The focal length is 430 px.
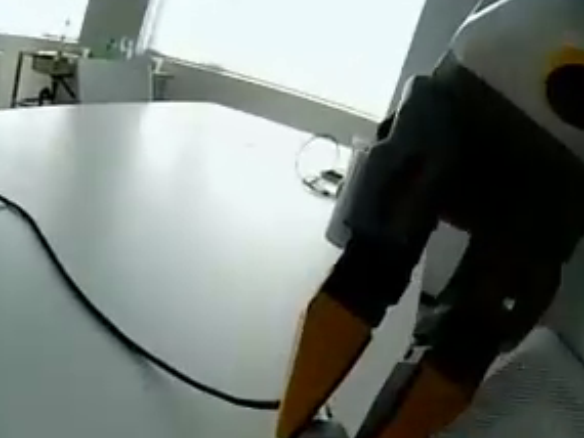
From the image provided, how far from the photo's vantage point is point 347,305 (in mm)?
128

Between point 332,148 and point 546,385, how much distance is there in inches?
63.32

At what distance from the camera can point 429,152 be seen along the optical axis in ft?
0.460

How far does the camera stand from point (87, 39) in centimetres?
285.2

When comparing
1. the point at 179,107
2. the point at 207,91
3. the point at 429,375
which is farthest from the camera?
the point at 207,91

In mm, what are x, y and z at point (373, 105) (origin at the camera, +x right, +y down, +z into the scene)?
(459, -656, 2385)

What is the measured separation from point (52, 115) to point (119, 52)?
1.938 meters

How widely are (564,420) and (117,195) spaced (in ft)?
2.241

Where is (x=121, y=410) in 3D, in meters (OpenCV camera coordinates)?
(-0.133, 0.143, 0.290)

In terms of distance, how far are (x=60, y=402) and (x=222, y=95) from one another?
8.377 feet

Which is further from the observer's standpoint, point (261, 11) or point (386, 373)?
point (261, 11)

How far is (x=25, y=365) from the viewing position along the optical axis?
293mm

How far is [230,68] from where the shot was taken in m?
2.621

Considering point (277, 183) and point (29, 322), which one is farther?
point (277, 183)

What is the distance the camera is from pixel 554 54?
98 mm

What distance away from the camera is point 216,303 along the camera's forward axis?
0.472 meters

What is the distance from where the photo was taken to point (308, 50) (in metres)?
2.435

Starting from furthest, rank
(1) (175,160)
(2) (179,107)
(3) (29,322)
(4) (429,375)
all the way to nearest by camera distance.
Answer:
(2) (179,107) → (1) (175,160) → (3) (29,322) → (4) (429,375)

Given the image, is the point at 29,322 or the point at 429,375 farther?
the point at 29,322

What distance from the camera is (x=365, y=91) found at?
2.380 m

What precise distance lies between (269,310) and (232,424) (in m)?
0.190

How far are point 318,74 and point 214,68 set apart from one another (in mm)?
684

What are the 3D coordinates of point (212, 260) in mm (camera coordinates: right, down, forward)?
(-106, 54, 565)
